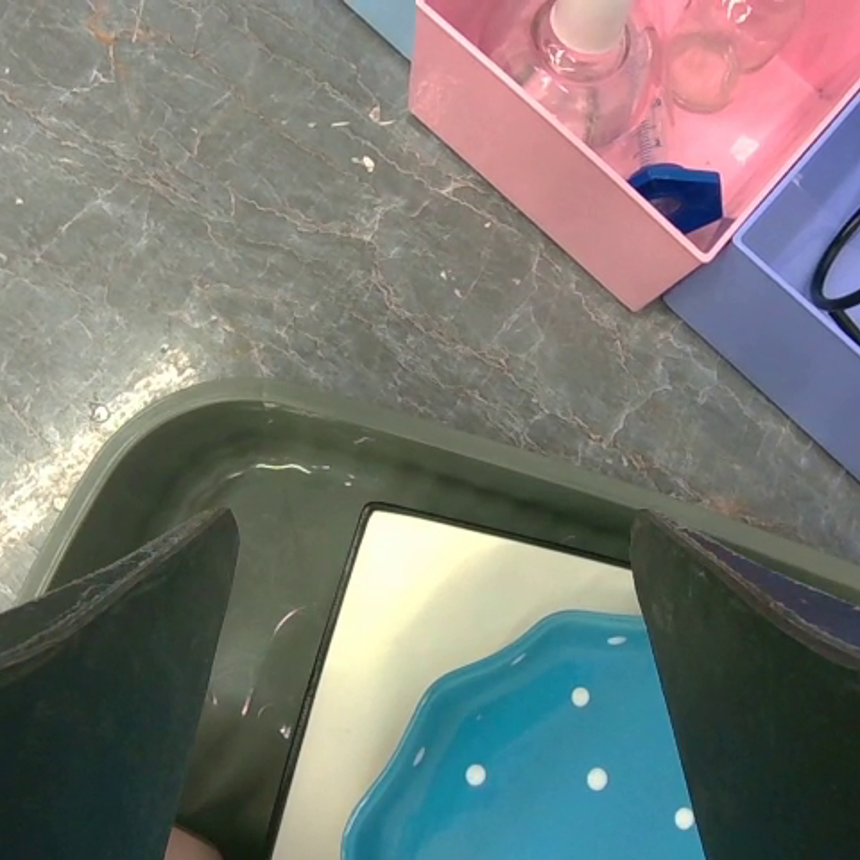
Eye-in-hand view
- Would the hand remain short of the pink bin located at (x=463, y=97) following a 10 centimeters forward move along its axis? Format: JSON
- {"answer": true}
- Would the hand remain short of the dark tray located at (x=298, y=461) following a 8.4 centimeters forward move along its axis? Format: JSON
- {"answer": true}
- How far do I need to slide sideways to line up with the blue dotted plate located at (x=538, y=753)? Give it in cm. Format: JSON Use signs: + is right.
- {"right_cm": 3.7}
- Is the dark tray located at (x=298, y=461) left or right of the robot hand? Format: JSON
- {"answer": "left"}
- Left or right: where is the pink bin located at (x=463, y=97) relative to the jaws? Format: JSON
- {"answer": "right"}
